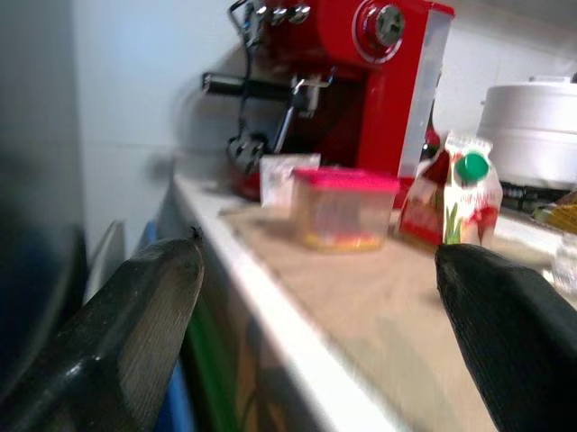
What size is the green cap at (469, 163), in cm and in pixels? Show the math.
True span ≈ 2.4 cm
Opposite edges: (464, 156), (479, 178)
Apparent span = √((479 − 464)² + (178 − 156)²) = 27 px
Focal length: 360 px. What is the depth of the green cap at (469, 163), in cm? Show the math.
Depth = focal length × true span / apparent span = 360 × 2.4 / 27 = 32.0 cm
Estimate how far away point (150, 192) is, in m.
0.58
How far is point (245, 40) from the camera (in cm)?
44.6
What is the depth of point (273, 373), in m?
0.18
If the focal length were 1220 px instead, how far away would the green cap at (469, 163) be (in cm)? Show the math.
Depth = focal length × true span / apparent span = 1220 × 2.4 / 27 = 108.4 cm
